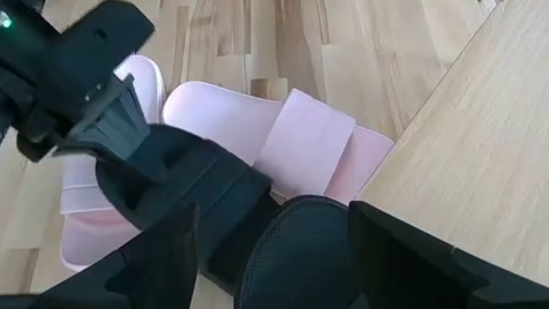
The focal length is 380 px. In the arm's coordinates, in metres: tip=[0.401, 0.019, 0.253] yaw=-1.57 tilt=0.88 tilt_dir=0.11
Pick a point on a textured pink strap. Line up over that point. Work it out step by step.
Textured pink strap: at (299, 157)
Going straight down, the gripper lands at: (287, 279)
Offset right in the picture ≈ 0.014 m
Offset up in the picture ≈ 0.129 m
Picture right, in the arm's axes = (cos(yaw), sin(yaw)) = (cos(-1.57), sin(-1.57)) = (0.001, -1.000)
Picture up, in the arm's axes = (-sin(yaw), cos(yaw)) = (1.000, 0.001)
Move = offset right × picture right + offset up × picture up = 0.014 × (0.001, -1.000) + 0.129 × (1.000, 0.001) = (0.129, -0.014) m
Target = tip + move = (0.401, 0.019) + (0.129, -0.014) = (0.530, 0.005) m
Distance to move = √(0.129² + (-0.014)²) = 0.130 m
Lined up before the move (within 0.02 m)? 0.130 ≥ 0.02, so no
